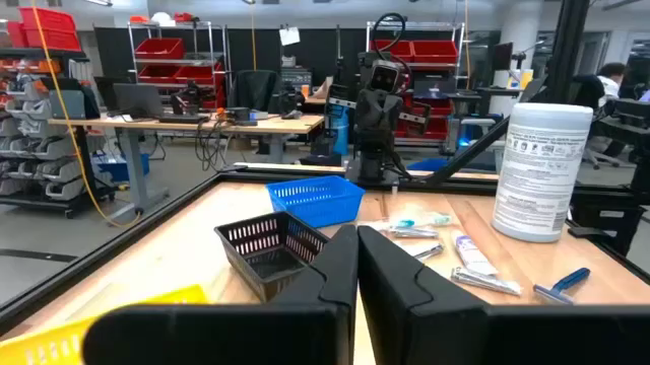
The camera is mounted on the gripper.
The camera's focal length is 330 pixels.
Say whether the arm needs to shift left or right to align with the black basket near <271, 242>.
left
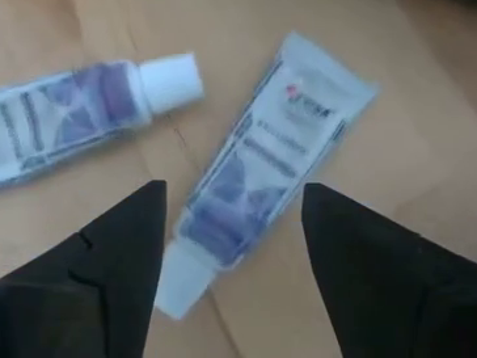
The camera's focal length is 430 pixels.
Say whether the arm needs to shift left or right to align with the white-and-purple toothpaste tube near <307, 104>.
right
